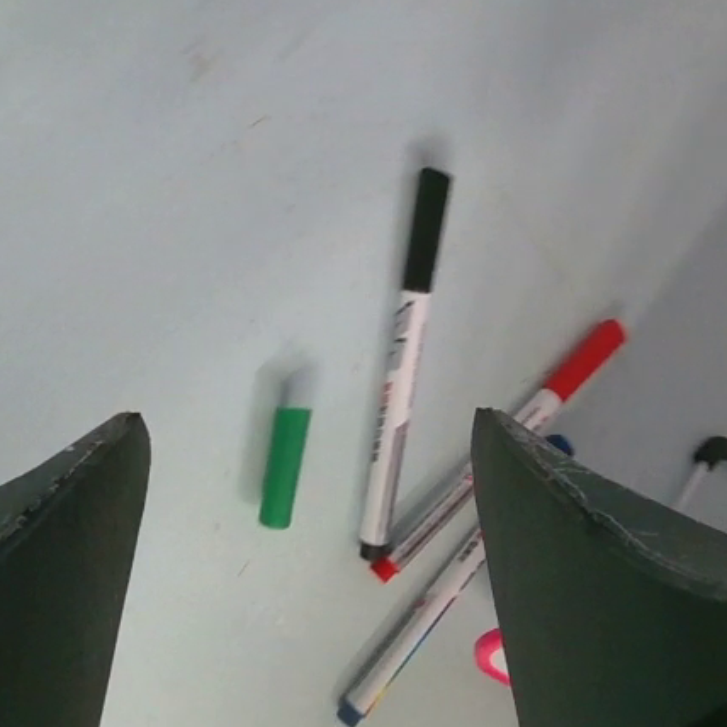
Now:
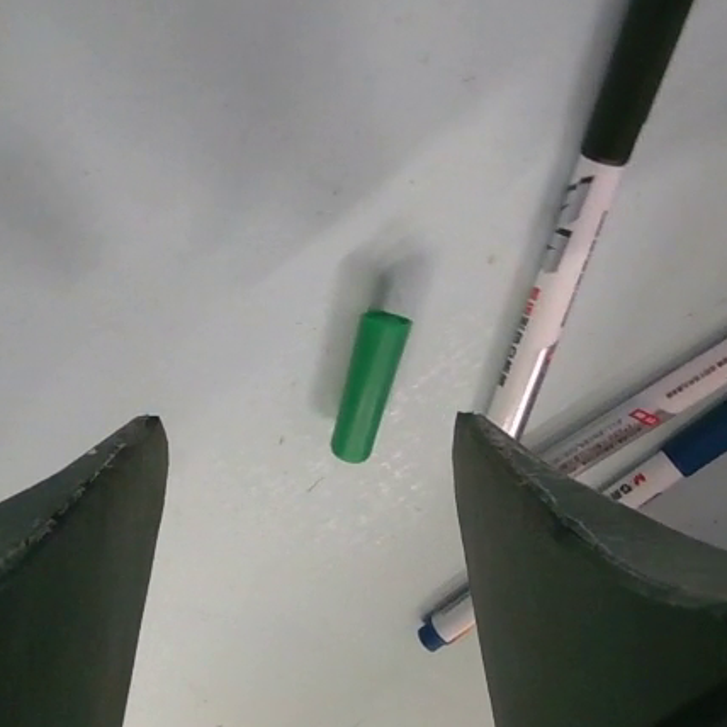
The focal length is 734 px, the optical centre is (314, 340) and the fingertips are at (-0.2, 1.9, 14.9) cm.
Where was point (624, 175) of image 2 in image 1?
[431, 300]
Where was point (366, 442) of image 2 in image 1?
[286, 513]
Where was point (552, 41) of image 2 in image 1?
[373, 222]
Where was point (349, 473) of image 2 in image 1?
[271, 550]
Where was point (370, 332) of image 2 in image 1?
[283, 422]
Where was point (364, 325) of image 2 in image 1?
[277, 418]
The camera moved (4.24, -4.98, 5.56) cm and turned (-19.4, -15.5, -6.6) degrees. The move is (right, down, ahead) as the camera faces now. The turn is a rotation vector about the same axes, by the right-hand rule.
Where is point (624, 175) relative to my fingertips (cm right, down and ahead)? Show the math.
Same point in image 1: (431, 300)
Lens distortion: small
Corrected for the turn = (431, 300) rotated by (19.4, 15.5, 6.6) degrees = (691, 48)
Shift in y = 48 - 175 = -127 px
Pixels from centre = 48 - 340 = -292 px
Depth = (focal length * move down - pixels from centre * move ahead) / shift = (734 * (-4.98) - (-292) * 5.56) / (-127) = (-3655.32 - (-1623.52)) / (-127) = -2031.8 / (-127) = 16.0 cm
Right of the camera = (x - centre x) * depth / focal length = (624 - 314) * 16.0 / 734 = 6.8 cm
Down from the camera = (y - centre y) * depth / focal length = (175 - 340) * 16.0 / 734 = -3.6 cm
Offset = (right, down, depth) - fingertips = (6.8, -3.6, 16.0) - (-0.2, 1.9, 14.9) = (7.0, -5.5, 1.1) cm
Would closing now pinch that exact spot? no
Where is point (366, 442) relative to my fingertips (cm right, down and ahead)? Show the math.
Same point in image 1: (286, 513)
Lens distortion: small
Corrected for the turn = (286, 513) rotated by (19.4, 15.5, 6.6) degrees = (482, 269)
Shift in y = 269 - 442 = -173 px
Pixels from centre = 269 - 340 = -71 px
Depth = (focal length * move down - pixels from centre * move ahead) / shift = (734 * (-4.98) - (-71) * 5.56) / (-173) = (-3655.32 - (-394.76)) / (-173) = -3260.56 / (-173) = 18.8 cm
Right of the camera = (x - centre x) * depth / focal length = (366 - 314) * 18.8 / 734 = 1.3 cm
Down from the camera = (y - centre y) * depth / focal length = (442 - 340) * 18.8 / 734 = 2.6 cm
Offset = (right, down, depth) - fingertips = (1.3, 2.6, 18.8) - (-0.2, 1.9, 14.9) = (1.5, 0.7, 3.9) cm
Would closing now pinch that exact spot? no
